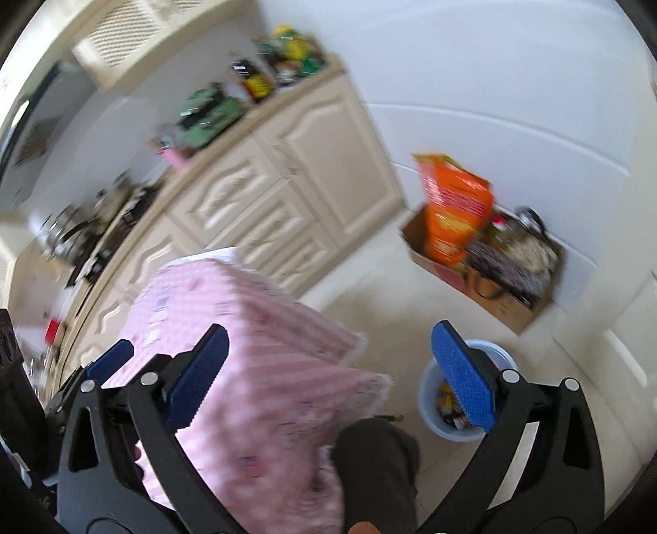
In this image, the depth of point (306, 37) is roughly 70.1 centimetres.
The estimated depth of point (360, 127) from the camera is 91.7 centimetres.
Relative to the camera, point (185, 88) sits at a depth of 94.3 centimetres.
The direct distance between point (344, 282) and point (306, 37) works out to 107.6 centimetres.
